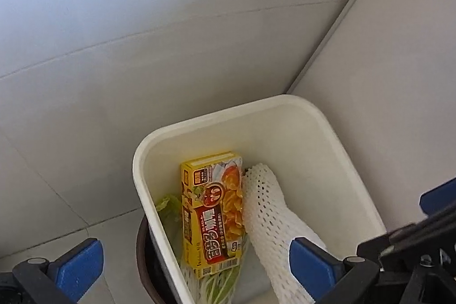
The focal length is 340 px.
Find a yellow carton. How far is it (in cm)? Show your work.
Location: (212, 223)
Edges: (182, 215), (241, 214)
Size in pixels = sqrt((241 - 182)^2 + (215 - 214)^2) = 59 px
True size: about 6.7 cm
Distance = focal length * true size / size in pixels = 340 * 6.7 / 59 = 38.6 cm
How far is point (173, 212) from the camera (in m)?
0.400
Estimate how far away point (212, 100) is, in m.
0.339
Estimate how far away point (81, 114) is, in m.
0.265
